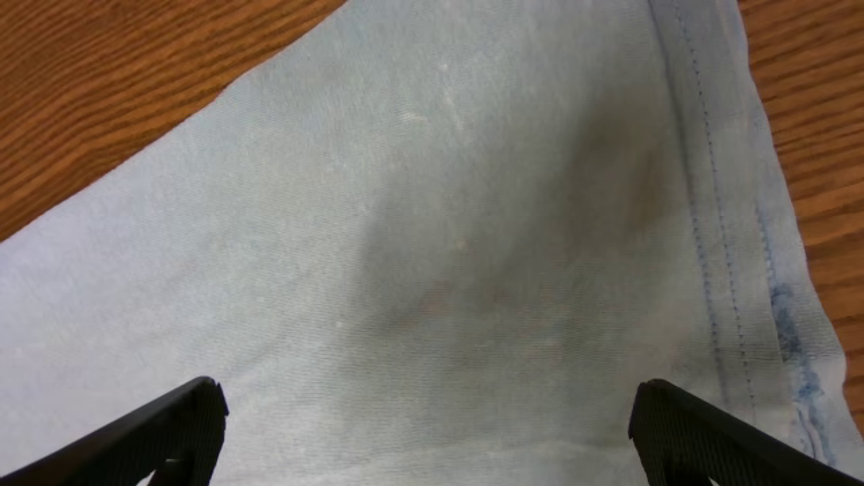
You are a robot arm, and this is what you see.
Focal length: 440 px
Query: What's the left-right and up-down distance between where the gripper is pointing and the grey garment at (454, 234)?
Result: Move the gripper 0.008 m to the right and 0.013 m up.
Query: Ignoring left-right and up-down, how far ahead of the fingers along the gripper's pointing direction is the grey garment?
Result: 0.062 m.
